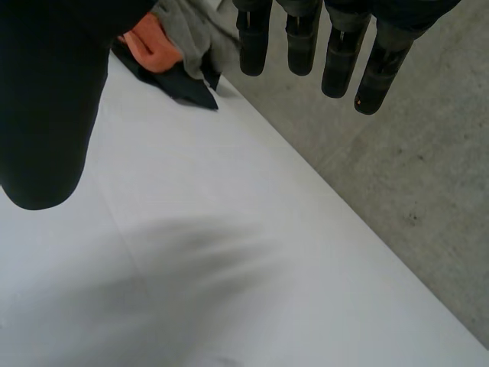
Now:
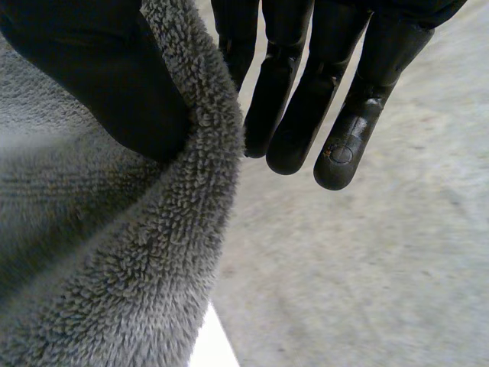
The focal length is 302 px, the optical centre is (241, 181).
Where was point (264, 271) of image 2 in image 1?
[467, 205]
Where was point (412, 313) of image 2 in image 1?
out of view
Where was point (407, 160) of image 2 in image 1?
out of view
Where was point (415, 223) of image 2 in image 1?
out of view
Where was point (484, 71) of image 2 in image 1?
out of view
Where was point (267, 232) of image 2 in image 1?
[454, 156]
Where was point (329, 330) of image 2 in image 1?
out of view
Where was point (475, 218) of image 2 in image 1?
out of view
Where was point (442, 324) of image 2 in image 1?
out of view
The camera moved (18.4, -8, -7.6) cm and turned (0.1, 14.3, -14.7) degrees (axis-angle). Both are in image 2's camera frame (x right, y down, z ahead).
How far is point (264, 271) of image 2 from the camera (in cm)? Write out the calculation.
Match in image 1: (467, 205)
Lens distortion: small
Without the rotation = (467, 205) rotated by (-0.1, -14.3, 14.7) degrees = (356, 243)
Disparity in x = 356 - 264 = 92 px
Pixels from centre = 356 - 241 = 115 px
Depth = (focal length * move right - pixels from centre * move ahead) / disparity = (302 * 18.4 - 115 * (-7.6)) / 92 = (5556.8 - (-874)) / 92 = 6430.8 / 92 = 69.9 cm
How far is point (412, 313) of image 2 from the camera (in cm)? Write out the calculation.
Match in image 1: out of view, so can't triangulate
Estimated depth ≈ 57.4 cm
